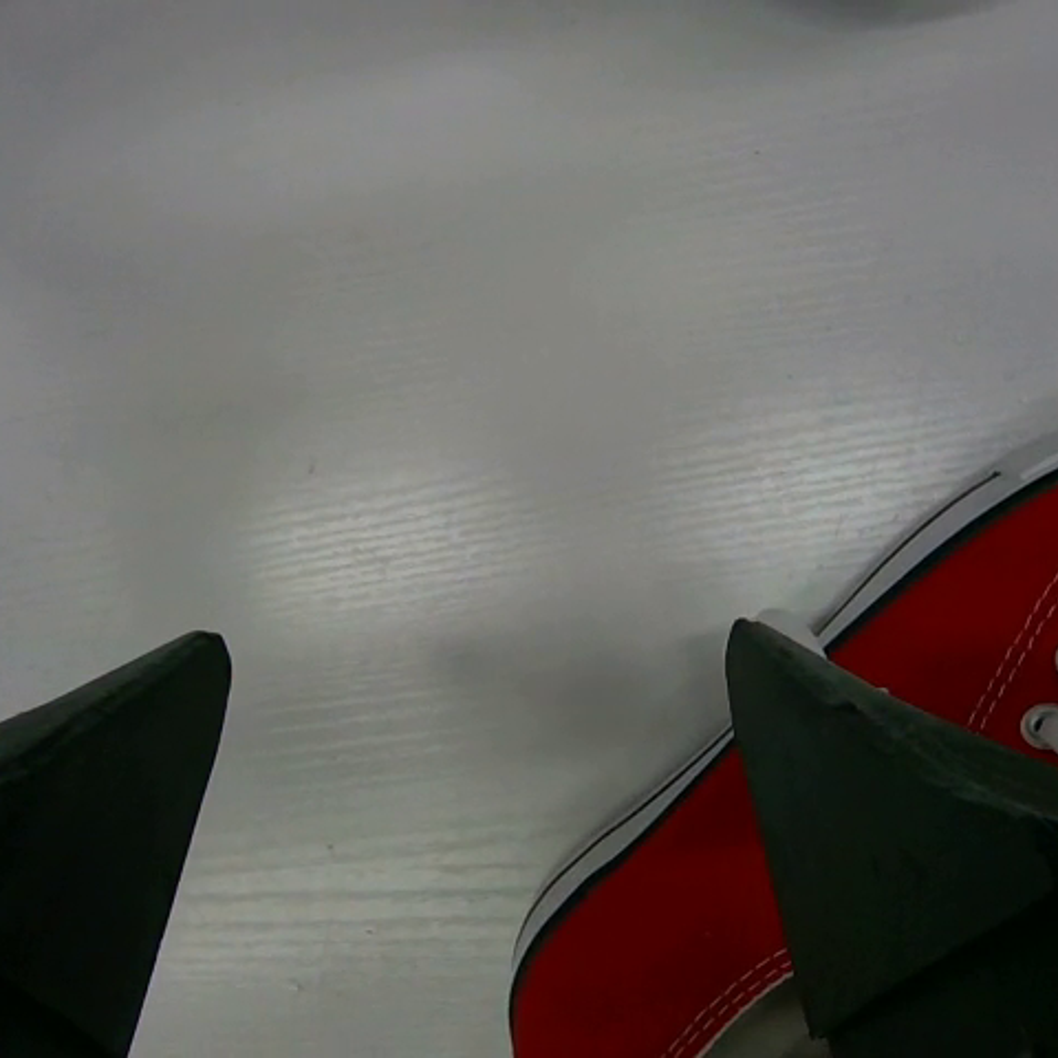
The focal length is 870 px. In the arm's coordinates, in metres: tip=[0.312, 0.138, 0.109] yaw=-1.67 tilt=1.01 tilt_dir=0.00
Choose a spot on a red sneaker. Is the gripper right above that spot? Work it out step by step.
Red sneaker: pixel (1037, 594)
Spot straight below the gripper: (540, 647)
Error right in the picture ≈ 0.110 m
Error up in the picture ≈ 0.010 m
Picture right, in the arm's axes = (cos(yaw), sin(yaw)) = (cos(-1.67), sin(-1.67)) = (-0.099, -0.995)
Picture up, in the arm's axes = (-sin(yaw), cos(yaw)) = (0.995, -0.099)
Move = error right × picture right + error up × picture up = 0.110 × (-0.099, -0.995) + 0.010 × (0.995, -0.099) = (-0.001, -0.110) m
New position = tip + move = (0.312, 0.138) + (-0.001, -0.110) = (0.311, 0.028) m
Distance to move = √((-0.001)² + (-0.110)²) = 0.110 m
Lined up (within 0.02 m)? 0.110 ≥ 0.02, so no
